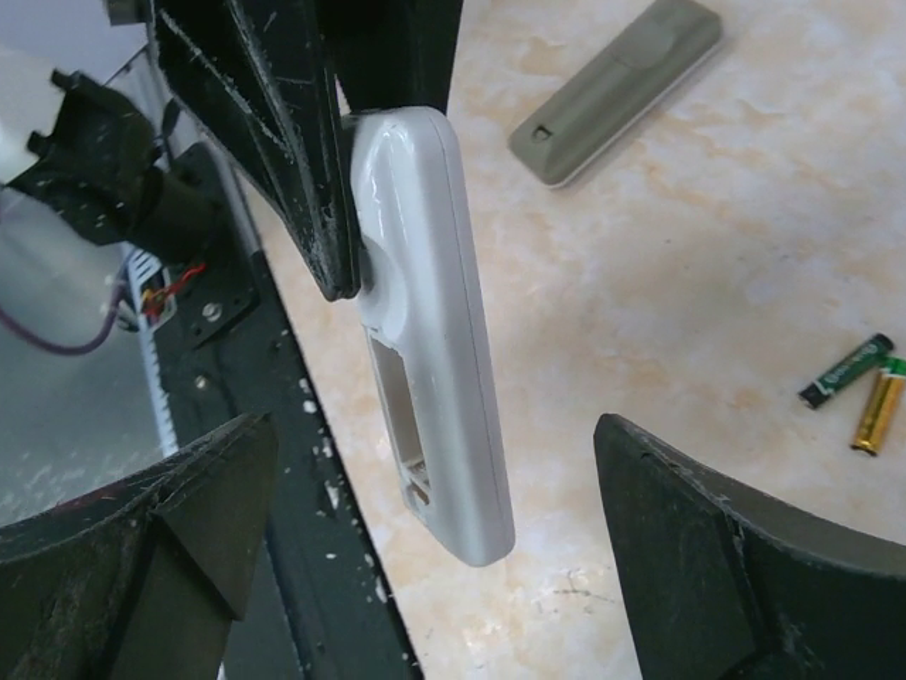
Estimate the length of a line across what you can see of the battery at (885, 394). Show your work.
Actual span ~ 4.2 cm
Edge pixels: (863, 451), (900, 359)
Span in pixels = sqrt((900 - 863)**2 + (451 - 359)**2) = 99 px
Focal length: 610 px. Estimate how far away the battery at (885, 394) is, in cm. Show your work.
Depth = focal length * actual span / span in pixels = 610 * 4.2 / 99 = 25.9 cm
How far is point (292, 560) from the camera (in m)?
0.366
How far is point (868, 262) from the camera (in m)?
0.280
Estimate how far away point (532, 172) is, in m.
0.366
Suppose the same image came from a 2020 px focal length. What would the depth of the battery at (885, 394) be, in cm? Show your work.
Depth = focal length * actual span / span in pixels = 2020 * 4.2 / 99 = 85.7 cm
